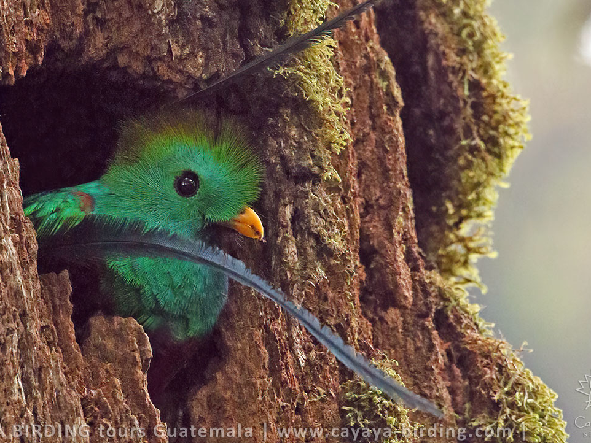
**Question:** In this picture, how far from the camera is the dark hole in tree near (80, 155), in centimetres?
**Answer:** 38.8

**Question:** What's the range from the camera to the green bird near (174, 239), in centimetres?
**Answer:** 37.1

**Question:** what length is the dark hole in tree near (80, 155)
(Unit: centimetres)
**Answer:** 14.7

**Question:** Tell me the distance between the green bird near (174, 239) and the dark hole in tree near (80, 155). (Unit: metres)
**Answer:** 0.053

